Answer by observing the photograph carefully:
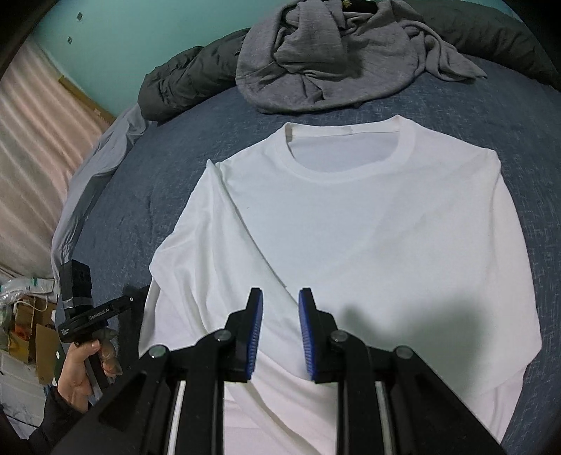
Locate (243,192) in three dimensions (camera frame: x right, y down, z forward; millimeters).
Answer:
(-52, -66, 291)

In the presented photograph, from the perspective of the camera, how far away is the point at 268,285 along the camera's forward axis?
0.211 m

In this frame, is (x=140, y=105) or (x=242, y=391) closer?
(x=242, y=391)

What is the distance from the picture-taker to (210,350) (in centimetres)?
6.9

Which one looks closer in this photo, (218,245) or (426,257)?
(426,257)

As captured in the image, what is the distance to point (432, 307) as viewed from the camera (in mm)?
139

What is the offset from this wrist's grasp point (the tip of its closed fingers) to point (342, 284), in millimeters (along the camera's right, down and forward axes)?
(54, 3, 54)

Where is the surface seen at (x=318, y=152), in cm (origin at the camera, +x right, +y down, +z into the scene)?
(5.2, -12.1, 27.6)

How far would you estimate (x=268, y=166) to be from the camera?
0.297 m

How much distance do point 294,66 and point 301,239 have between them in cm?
36.7

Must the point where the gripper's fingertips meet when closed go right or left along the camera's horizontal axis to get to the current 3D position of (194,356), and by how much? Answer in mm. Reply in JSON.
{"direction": "left", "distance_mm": 32}

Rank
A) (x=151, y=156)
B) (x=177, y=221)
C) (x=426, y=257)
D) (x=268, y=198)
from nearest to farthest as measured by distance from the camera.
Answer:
1. (x=426, y=257)
2. (x=268, y=198)
3. (x=177, y=221)
4. (x=151, y=156)

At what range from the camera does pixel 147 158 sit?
0.630 metres

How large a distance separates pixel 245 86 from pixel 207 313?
1.566ft

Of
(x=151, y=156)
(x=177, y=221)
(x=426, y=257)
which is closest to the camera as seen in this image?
(x=426, y=257)

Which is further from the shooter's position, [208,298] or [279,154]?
[279,154]

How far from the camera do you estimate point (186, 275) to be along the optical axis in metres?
0.263

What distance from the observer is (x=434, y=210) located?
170 mm

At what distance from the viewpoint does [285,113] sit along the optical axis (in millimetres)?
370

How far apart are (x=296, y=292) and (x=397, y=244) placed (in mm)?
104

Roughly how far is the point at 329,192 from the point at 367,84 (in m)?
0.274

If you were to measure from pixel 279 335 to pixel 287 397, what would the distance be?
0.201 ft

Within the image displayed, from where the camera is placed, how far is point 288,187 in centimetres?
26.4

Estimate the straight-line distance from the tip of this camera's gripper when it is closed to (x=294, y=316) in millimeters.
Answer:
67

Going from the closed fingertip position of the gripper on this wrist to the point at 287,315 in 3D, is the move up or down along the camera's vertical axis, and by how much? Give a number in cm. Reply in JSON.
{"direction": "down", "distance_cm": 3.3}

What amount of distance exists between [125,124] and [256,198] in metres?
1.237

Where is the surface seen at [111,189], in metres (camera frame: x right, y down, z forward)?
(-0.723, -0.215, 0.694)
